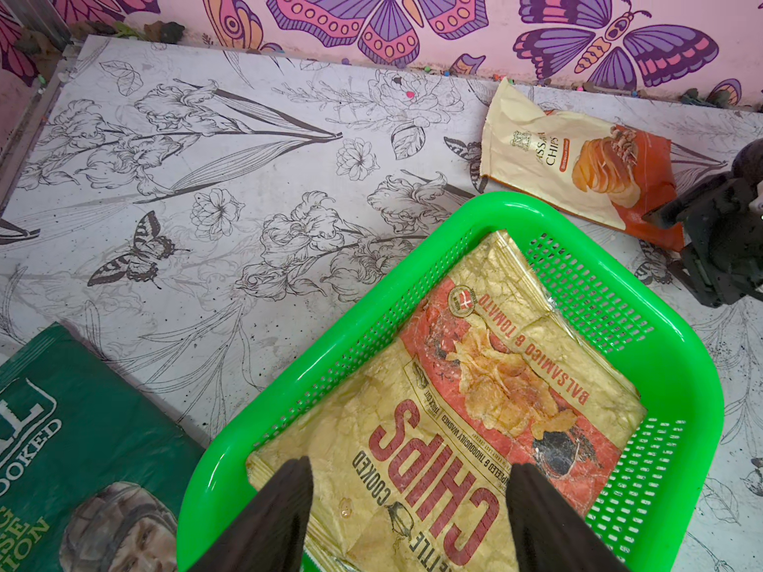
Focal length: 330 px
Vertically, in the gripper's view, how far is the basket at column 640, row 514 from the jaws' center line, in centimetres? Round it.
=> A correction of 16 cm down.
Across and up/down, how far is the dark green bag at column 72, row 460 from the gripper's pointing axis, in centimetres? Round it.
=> The sideways and vertical offset from the gripper's axis to the dark green bag at column 72, row 460 is 26 cm left and 14 cm down.
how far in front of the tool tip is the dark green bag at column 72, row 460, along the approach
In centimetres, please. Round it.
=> 11 cm from the fingertips.
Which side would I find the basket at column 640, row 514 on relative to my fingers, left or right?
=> Right.
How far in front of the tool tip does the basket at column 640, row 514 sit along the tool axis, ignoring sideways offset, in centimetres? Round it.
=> Approx. 9 cm.
